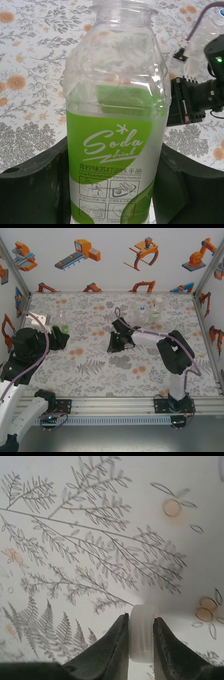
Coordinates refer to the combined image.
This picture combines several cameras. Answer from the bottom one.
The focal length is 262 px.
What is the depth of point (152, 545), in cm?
13.4
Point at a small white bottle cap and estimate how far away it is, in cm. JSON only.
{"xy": [142, 637], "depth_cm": 14.3}
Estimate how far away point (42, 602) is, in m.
0.222
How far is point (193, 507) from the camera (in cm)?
11.2
